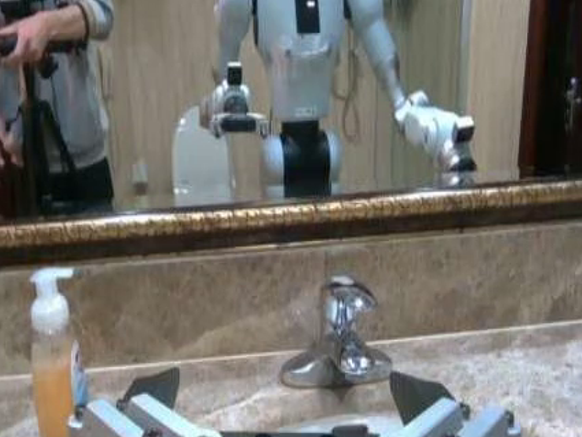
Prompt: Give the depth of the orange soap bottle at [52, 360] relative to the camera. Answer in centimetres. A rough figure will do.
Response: I'd estimate 38 centimetres.

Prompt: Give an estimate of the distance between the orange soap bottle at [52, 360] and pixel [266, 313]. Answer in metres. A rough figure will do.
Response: approx 0.25 metres

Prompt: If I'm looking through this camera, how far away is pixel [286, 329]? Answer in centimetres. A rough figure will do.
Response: Approximately 56 centimetres.

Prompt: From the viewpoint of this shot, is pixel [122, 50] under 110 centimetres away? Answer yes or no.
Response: no

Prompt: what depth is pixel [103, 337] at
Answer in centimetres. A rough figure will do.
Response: 51 centimetres from the camera.

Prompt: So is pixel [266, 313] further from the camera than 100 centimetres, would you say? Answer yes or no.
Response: no

